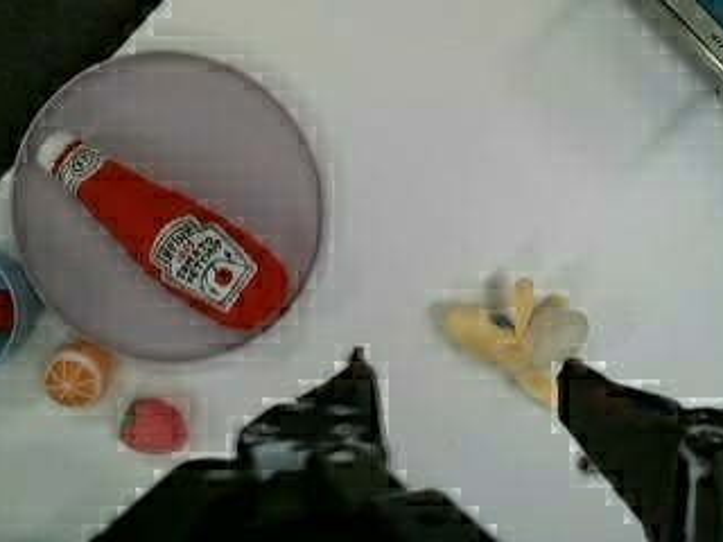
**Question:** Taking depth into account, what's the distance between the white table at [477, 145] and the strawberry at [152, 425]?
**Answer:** Looks like 35.6 cm.

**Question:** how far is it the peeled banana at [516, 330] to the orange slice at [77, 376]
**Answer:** Close to 35.7 cm.

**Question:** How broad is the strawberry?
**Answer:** I'd estimate 5.0 cm.

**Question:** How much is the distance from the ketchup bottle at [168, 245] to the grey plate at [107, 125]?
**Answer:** 13.7 cm

